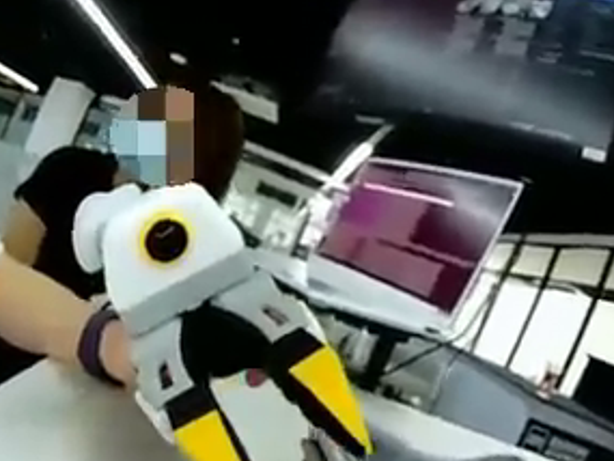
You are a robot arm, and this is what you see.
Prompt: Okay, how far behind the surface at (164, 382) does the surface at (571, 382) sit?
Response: 3.61 m.

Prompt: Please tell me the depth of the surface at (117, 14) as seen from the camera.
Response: 3.52 m.

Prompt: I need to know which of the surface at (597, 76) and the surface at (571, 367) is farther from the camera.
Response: The surface at (571, 367).

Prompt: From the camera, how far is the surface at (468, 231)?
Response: 0.66 m.

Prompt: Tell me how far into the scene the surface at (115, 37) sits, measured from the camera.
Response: 3.58 m.

